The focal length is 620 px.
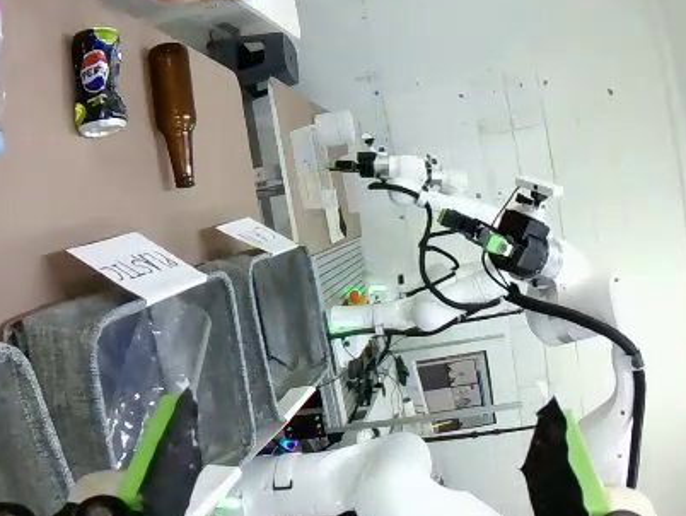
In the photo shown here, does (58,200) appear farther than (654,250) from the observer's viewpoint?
No

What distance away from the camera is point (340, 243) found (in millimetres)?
2497

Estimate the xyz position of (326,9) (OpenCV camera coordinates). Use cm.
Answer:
(-8.6, -143.0, 337.8)

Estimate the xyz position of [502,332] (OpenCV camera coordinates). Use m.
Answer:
(0.890, 0.411, 3.361)

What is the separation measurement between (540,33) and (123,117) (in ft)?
9.797

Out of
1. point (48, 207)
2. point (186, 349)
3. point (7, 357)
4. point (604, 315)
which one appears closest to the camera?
point (7, 357)

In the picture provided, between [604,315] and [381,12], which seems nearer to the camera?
[604,315]

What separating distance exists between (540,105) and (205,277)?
2916mm

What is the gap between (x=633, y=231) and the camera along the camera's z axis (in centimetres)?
307.9

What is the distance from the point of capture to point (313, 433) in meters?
2.063

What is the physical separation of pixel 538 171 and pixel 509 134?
0.255 metres

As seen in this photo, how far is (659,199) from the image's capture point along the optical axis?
3.013 m

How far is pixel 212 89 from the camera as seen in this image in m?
0.993

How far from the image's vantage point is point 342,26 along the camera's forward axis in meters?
3.374

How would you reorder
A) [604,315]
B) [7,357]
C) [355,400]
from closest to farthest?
[7,357] < [604,315] < [355,400]

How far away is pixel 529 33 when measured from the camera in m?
3.105

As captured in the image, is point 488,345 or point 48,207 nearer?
point 48,207

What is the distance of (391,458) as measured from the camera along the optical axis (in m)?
0.937

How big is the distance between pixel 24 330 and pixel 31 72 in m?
0.258

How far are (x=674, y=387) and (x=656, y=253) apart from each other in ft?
2.513

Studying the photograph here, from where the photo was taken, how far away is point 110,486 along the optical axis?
11.2 cm

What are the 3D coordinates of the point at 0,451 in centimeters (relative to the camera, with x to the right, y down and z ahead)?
(-24.7, 14.0, 38.6)

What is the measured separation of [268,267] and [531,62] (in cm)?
261.3
